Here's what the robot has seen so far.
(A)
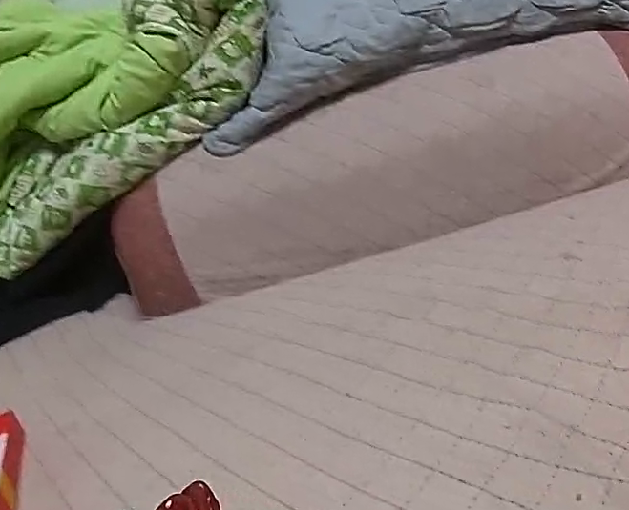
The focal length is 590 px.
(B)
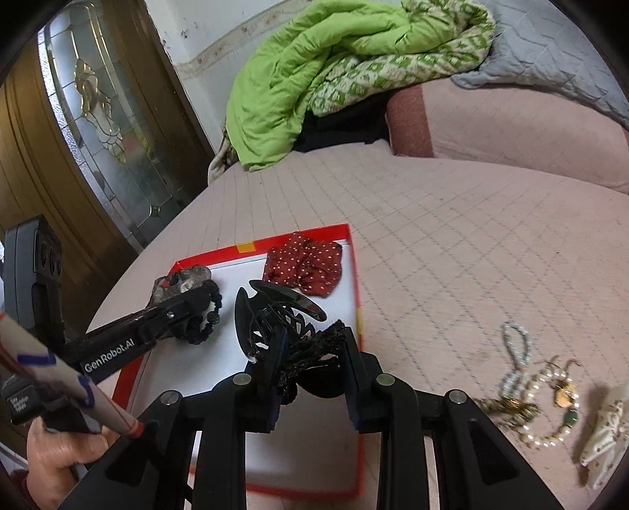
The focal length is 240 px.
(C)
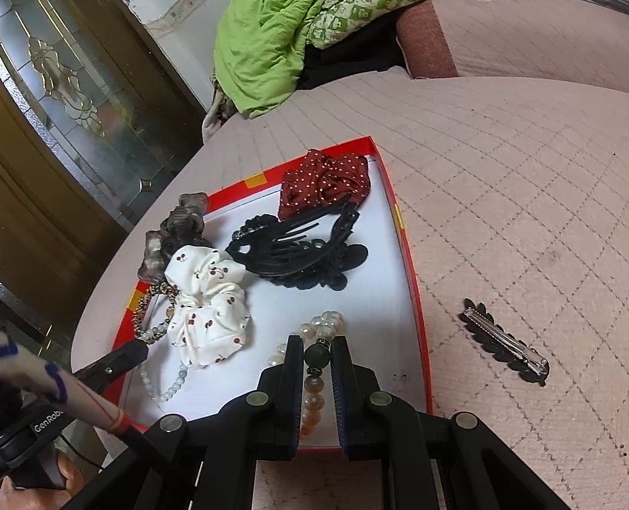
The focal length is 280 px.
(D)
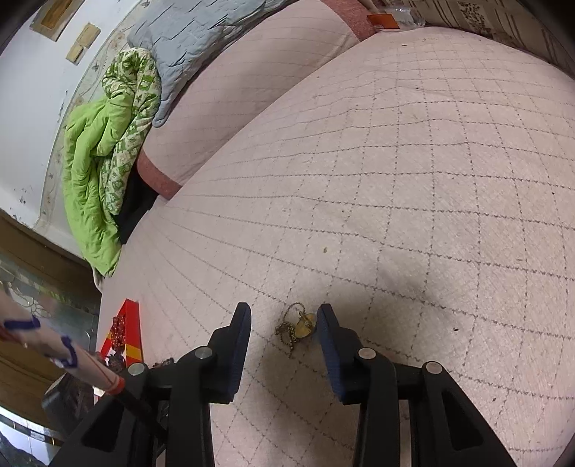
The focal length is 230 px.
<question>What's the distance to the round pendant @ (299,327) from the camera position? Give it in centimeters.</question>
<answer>16.2</answer>
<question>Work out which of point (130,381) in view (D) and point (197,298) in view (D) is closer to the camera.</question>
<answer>point (130,381) in view (D)</answer>
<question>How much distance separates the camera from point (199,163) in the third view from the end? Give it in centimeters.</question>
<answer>97.2</answer>
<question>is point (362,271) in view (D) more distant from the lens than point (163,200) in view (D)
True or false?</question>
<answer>false</answer>
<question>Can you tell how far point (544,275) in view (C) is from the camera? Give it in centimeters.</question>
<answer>13.0</answer>
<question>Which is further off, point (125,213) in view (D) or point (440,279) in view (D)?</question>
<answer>point (125,213) in view (D)</answer>
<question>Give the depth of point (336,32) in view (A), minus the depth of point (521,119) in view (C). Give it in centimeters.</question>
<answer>44.6</answer>
